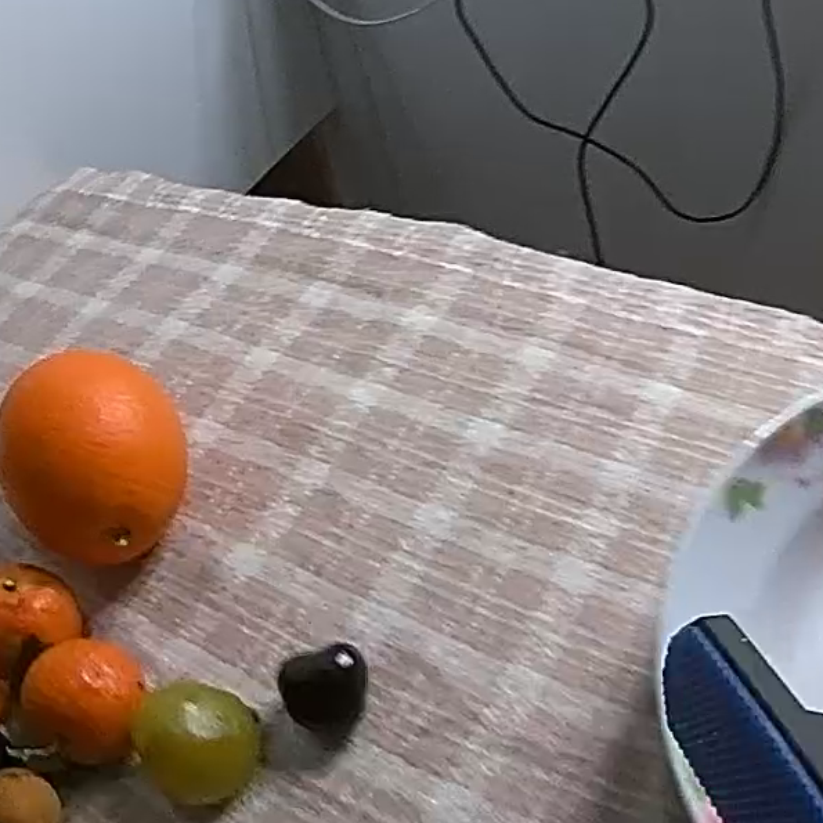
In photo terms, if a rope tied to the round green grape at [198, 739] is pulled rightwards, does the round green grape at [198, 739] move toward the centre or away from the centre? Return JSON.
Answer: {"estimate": "toward the centre"}
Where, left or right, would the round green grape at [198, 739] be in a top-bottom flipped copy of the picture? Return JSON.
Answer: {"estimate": "left"}
